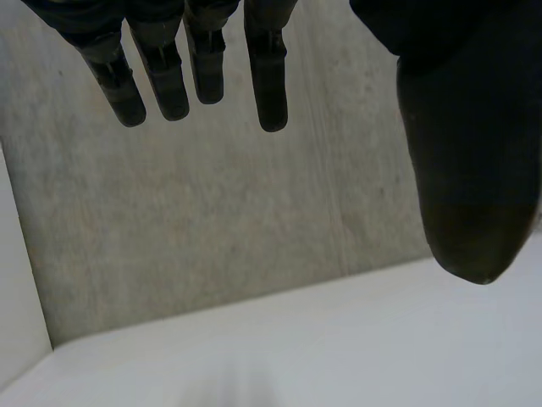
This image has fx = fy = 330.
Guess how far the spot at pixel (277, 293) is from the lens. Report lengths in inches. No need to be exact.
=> ~25 inches.
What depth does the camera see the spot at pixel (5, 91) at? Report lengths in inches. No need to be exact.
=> ~23 inches.
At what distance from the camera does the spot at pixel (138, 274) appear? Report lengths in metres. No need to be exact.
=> ~0.62 metres.
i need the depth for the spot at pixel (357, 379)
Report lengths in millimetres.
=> ~325 millimetres.
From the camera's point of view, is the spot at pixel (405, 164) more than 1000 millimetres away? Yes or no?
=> No.
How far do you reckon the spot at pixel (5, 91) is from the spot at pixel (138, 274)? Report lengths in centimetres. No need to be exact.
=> ~40 centimetres.
